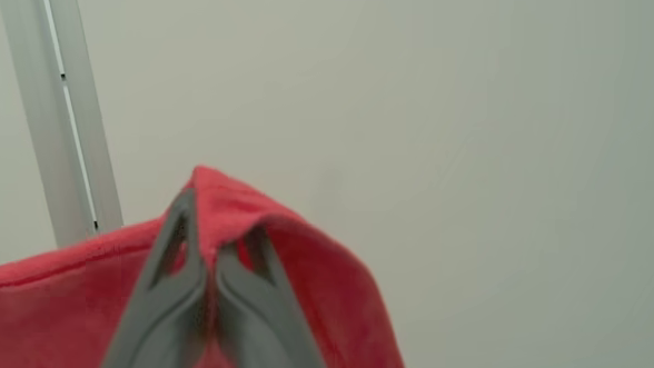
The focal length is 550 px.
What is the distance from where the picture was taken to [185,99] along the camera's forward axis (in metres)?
0.476

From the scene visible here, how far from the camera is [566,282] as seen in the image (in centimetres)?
48.8

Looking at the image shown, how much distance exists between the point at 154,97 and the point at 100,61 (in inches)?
2.43

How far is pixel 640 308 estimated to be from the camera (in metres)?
0.489

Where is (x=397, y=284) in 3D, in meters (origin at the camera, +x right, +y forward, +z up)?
(0.057, 0.497, -0.084)

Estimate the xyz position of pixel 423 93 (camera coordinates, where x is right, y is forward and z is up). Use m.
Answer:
(0.074, 0.464, 0.072)

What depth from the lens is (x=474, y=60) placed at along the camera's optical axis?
0.457 meters

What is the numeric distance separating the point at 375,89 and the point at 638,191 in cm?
20.5

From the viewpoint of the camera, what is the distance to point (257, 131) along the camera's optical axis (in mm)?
478

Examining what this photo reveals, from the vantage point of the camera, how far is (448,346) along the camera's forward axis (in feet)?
1.658

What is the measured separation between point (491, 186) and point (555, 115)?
0.229ft

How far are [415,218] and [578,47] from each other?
0.173 metres

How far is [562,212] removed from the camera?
1.565ft

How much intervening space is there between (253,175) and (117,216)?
0.141 m

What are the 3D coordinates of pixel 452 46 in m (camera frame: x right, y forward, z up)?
(0.094, 0.456, 0.107)

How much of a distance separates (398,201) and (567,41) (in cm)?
17.0

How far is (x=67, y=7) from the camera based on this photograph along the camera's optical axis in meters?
0.466

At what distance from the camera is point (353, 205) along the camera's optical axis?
48.6 centimetres
